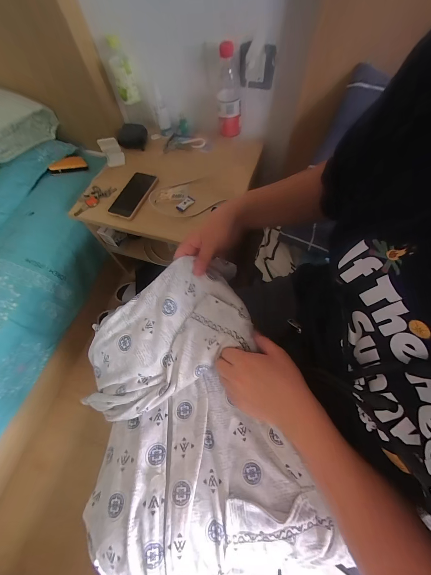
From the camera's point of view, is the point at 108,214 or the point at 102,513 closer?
the point at 102,513

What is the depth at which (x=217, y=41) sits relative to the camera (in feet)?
1.778

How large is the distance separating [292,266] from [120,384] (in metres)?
0.493

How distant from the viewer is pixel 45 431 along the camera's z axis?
0.802 m

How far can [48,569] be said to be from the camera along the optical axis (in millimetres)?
667

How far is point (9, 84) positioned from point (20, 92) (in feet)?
0.097

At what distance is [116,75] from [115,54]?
54 millimetres

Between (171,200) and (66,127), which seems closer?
(171,200)

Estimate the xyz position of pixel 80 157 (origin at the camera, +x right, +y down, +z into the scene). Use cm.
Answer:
(-51.2, -49.5, 88.6)

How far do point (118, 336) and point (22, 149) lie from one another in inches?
34.79

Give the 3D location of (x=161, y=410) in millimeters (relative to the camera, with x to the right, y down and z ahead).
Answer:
(-82, 186, 354)

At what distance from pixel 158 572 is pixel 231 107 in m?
0.882

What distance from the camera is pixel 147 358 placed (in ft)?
1.162

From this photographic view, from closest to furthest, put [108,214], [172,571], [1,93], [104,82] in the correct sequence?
[172,571], [108,214], [104,82], [1,93]

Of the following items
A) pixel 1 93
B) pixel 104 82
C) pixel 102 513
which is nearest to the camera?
pixel 102 513

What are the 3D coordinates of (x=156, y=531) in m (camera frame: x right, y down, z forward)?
(-0.069, 0.285, 0.274)

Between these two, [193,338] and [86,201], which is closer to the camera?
[193,338]

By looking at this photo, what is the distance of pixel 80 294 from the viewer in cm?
87.3

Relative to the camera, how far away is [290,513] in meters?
0.283

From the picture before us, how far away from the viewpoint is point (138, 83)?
2.262 ft

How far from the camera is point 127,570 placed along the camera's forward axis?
26.9cm

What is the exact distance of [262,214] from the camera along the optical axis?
381 mm

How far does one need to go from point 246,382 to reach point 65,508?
866 millimetres
